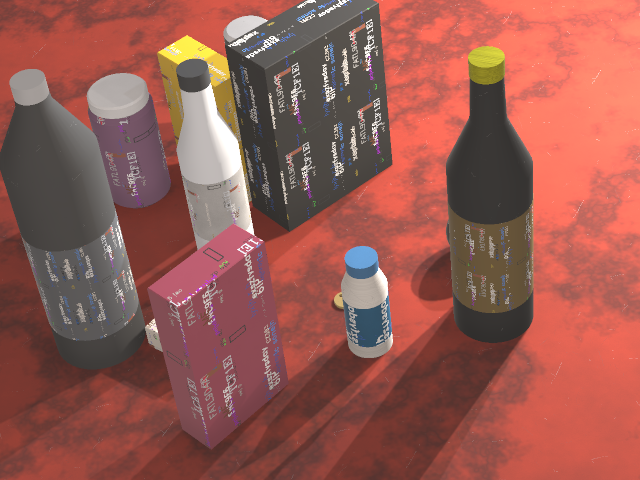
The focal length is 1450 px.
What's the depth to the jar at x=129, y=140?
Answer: 1.5 m
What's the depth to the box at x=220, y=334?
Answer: 1.2 m
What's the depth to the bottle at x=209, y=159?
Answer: 1.4 m
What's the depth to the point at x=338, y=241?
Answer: 1.5 m
